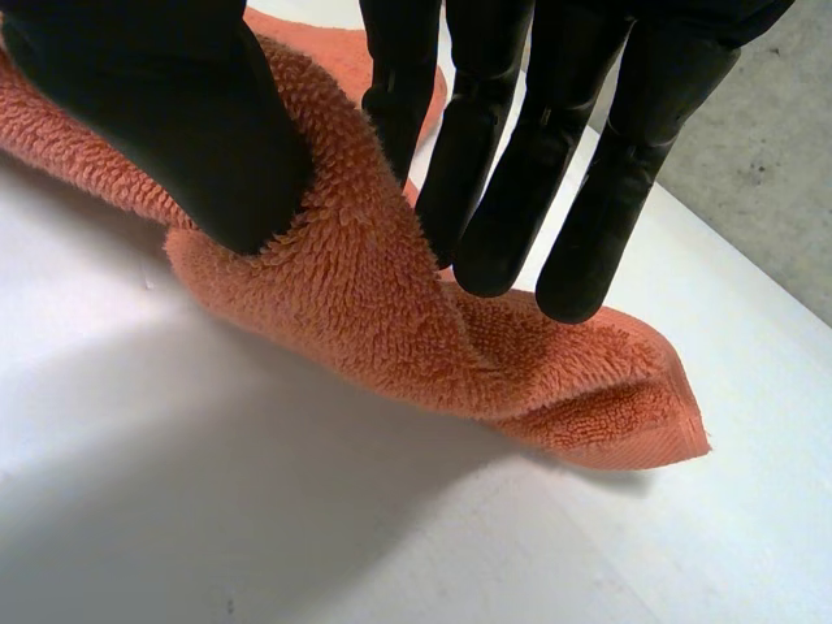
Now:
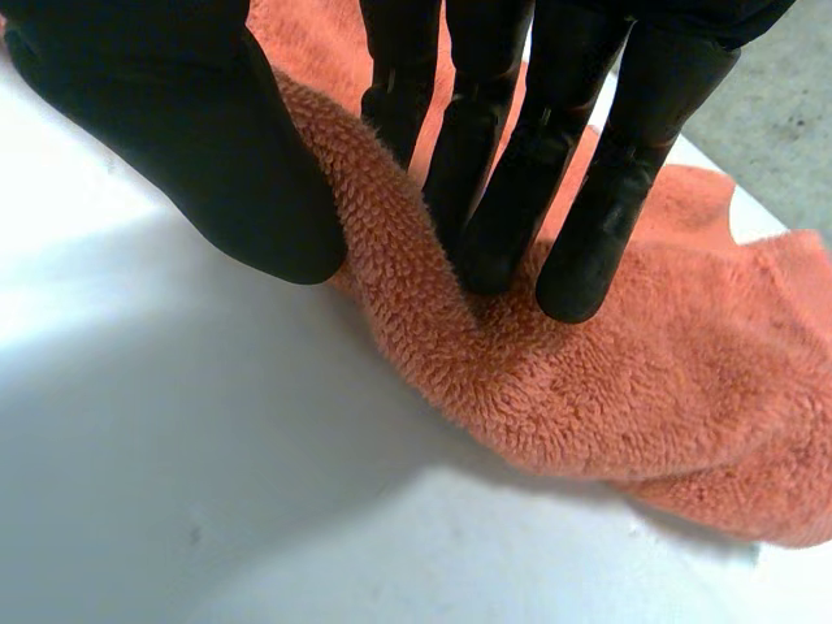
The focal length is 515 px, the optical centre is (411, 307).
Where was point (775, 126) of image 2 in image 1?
[739, 172]
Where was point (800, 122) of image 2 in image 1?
[761, 168]
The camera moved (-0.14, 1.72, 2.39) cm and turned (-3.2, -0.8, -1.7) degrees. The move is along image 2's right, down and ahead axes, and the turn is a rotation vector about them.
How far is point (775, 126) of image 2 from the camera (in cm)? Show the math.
In image 1: (739, 172)
Lens distortion: small
With the camera's turn undone = (739, 172) rotated by (3.2, 0.8, 1.7) degrees = (759, 150)
Disparity in y = 150 - 126 = 24 px
Pixels from centre = 150 - 307 = -157 px
Depth = (focal length * move down - pixels from centre * move ahead) / disparity = (515 * 1.72 - (-157) * 2.39) / 24 = (885.8 - (-375.23)) / 24 = 1261.03 / 24 = 52.5 cm
